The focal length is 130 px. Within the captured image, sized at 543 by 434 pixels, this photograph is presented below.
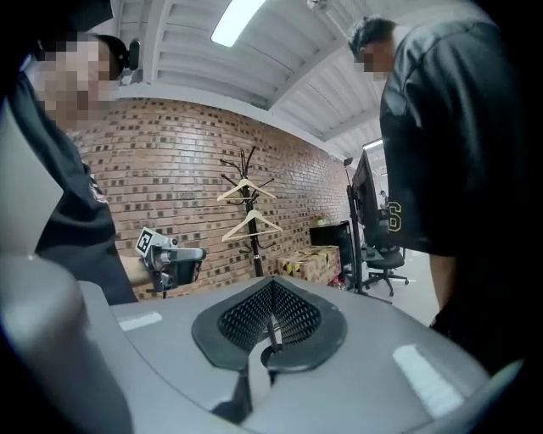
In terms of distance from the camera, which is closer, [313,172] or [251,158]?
[251,158]

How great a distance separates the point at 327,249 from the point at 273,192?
32.89 inches

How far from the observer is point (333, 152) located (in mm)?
2553

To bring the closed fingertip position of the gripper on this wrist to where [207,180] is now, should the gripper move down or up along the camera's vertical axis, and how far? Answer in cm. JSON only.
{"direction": "up", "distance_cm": 33.3}

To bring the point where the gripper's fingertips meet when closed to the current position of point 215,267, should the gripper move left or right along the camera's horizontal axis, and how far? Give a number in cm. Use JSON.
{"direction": "left", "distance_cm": 43.6}

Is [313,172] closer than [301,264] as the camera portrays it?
No

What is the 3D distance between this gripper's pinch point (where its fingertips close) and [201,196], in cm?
99.1

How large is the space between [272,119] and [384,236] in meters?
2.342

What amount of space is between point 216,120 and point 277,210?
1122mm

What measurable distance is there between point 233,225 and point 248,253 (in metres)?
0.275

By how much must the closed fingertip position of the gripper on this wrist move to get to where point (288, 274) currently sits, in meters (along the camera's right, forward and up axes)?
(0.146, 0.984, -0.477)

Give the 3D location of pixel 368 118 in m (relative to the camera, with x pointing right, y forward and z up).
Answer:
(1.690, 1.626, 1.736)

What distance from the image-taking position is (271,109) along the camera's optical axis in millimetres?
1465

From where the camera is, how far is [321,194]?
76.34 inches

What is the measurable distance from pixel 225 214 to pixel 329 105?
227.4 centimetres

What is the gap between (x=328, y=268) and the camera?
1.112 m

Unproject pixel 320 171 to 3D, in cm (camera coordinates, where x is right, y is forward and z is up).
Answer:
(79.0, 202.8, 74.6)

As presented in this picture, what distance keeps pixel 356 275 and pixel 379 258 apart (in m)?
0.352

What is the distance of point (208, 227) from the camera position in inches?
35.86

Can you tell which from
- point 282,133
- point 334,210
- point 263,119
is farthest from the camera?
point 334,210

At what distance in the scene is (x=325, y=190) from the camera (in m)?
2.036

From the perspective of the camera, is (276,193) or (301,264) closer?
(301,264)

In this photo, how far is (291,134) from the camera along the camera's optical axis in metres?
1.711

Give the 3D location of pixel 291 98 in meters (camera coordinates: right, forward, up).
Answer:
(0.259, 1.459, 1.694)

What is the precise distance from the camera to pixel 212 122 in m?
1.008

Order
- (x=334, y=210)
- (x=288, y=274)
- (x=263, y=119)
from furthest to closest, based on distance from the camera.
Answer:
(x=334, y=210) > (x=263, y=119) > (x=288, y=274)

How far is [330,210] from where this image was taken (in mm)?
2036
